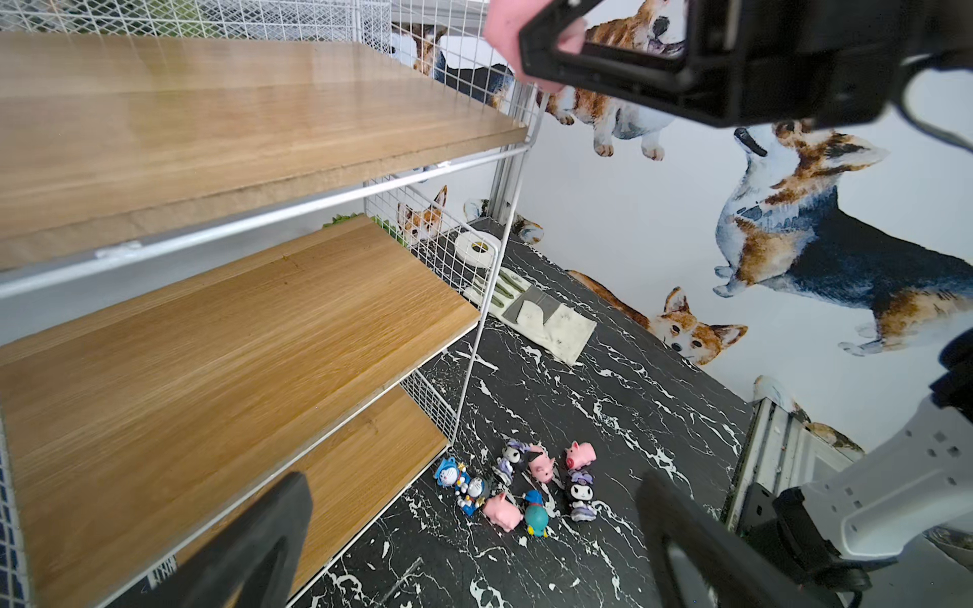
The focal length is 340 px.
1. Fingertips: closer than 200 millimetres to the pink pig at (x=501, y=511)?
Nope
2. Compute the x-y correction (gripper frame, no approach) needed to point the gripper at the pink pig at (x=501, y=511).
32 millimetres to the right / 321 millimetres down
